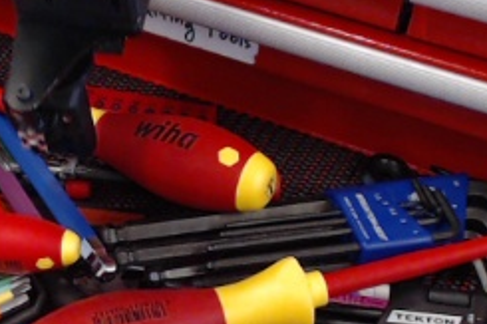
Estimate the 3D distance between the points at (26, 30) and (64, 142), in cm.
5.5
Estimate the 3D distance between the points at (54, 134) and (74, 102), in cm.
1.9
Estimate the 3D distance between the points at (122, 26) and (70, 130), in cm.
4.4
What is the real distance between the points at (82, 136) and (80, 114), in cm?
1.1
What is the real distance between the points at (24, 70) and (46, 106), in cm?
1.6
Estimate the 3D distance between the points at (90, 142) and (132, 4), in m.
0.070
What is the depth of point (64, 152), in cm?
47.9
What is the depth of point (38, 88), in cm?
42.0
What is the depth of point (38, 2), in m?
0.422
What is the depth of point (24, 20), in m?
0.433
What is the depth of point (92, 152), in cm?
47.3
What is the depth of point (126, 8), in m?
0.414
